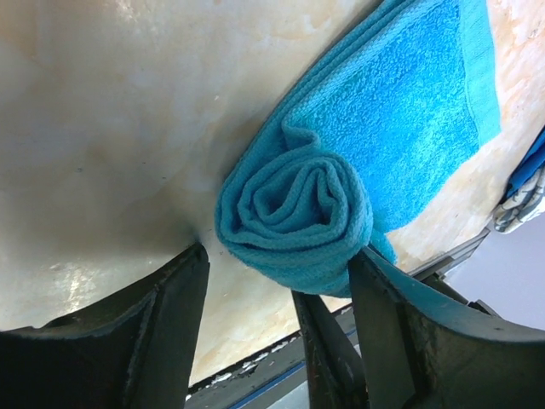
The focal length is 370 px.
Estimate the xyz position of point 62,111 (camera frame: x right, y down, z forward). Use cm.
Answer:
(-4.8, -2.1, 8.4)

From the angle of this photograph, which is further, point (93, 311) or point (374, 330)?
point (374, 330)

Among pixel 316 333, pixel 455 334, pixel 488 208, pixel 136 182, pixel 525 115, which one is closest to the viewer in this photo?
pixel 455 334

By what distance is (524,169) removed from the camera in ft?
1.702

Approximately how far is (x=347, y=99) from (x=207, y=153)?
55mm

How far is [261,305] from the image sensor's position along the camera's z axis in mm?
227

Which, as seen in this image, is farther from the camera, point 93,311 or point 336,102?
point 336,102

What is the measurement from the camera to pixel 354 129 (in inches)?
5.73

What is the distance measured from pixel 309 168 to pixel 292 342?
226 millimetres

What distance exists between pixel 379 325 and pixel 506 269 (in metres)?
0.773

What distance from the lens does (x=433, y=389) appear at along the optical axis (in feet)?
0.230

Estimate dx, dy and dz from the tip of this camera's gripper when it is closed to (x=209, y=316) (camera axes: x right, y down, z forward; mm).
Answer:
(-34, 39, 42)

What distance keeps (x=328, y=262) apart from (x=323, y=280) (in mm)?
11

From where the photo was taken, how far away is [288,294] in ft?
0.798

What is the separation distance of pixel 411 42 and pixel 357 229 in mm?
75

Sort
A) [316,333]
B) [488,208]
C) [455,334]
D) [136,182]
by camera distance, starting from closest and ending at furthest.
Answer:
[455,334] < [136,182] < [316,333] < [488,208]

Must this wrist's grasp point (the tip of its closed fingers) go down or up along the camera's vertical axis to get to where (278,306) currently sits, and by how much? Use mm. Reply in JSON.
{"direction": "down", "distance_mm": 48}

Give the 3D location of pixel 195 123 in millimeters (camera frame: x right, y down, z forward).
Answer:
(-23, -24, 111)

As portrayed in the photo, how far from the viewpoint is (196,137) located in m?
0.114

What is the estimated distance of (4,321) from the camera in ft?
0.358

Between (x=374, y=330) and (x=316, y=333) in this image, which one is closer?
(x=374, y=330)

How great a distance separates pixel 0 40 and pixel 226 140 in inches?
2.58

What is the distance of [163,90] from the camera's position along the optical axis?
97mm

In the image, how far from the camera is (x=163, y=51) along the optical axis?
0.091 m

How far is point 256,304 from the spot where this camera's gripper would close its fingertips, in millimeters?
83

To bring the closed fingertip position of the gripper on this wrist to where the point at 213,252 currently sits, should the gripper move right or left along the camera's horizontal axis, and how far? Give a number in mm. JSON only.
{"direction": "left", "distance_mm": 27}

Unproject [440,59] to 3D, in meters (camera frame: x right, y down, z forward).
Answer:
(0.071, -0.061, 0.153)
